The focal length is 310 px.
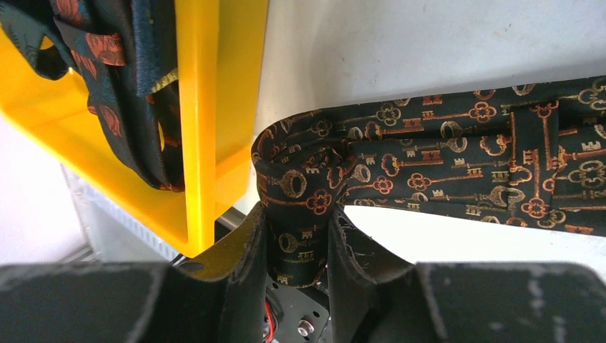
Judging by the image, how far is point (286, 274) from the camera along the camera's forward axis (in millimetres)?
129

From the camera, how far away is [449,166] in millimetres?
137

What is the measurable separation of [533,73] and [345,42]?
0.258ft

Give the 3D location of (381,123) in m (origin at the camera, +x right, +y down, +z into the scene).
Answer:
(0.038, -0.024, 0.151)

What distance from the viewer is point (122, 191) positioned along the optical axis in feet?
0.716

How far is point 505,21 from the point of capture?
0.113 metres

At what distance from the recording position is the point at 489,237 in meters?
0.152

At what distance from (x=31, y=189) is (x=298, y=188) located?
1.534 feet

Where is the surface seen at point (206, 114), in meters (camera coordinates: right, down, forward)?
(-0.043, -0.025, 0.136)

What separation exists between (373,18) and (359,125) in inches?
1.95

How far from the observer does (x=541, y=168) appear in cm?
11.2

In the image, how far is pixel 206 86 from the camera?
127 mm

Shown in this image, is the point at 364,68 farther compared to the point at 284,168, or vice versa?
the point at 364,68

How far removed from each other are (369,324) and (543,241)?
126mm

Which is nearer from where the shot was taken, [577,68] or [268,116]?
[577,68]

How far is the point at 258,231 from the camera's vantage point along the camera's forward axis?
104 millimetres

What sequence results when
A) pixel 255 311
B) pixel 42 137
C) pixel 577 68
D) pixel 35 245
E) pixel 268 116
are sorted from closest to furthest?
pixel 255 311, pixel 577 68, pixel 268 116, pixel 42 137, pixel 35 245

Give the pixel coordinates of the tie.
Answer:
(443, 143)
